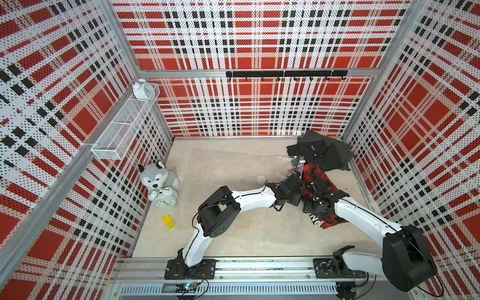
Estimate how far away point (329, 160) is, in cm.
108.3
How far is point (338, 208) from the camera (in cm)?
58.9
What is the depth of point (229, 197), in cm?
54.7
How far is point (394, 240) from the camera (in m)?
0.422
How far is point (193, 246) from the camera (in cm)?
58.3
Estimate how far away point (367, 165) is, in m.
1.048
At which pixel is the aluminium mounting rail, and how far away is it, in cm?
(275, 268), 76.1 cm
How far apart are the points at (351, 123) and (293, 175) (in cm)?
70.6
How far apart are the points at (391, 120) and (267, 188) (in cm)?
71.3
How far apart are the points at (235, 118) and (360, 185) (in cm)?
84.1
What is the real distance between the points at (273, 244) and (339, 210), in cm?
36.6
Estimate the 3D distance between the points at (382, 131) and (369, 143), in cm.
11.3
